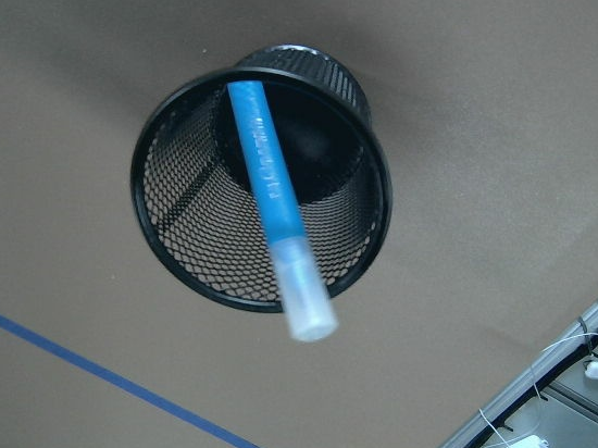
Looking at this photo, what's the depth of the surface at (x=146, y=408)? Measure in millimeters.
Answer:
342 mm.
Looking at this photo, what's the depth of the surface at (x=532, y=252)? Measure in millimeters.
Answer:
267 mm.
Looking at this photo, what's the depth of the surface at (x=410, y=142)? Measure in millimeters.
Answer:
249 mm.
